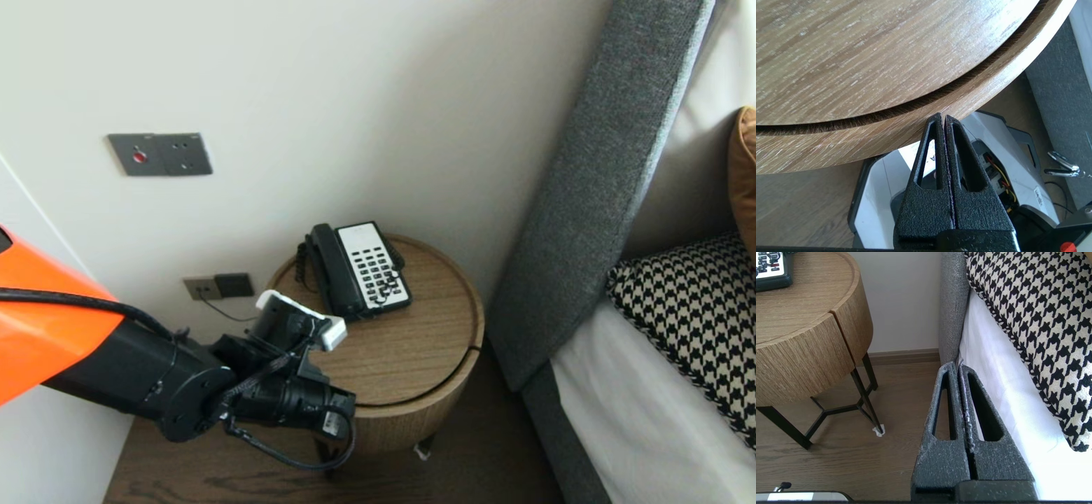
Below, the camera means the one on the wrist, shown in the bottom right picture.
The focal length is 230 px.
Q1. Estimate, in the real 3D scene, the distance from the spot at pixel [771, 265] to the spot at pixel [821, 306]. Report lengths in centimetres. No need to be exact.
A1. 14 cm

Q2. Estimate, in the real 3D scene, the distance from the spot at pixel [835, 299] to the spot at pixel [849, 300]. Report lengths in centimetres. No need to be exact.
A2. 3 cm

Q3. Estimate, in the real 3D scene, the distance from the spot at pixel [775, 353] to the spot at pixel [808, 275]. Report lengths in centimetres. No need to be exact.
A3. 21 cm

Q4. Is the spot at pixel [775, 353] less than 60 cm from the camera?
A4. Yes

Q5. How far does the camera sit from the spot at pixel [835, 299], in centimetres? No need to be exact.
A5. 41 cm

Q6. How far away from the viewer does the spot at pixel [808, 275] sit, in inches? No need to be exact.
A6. 18 in

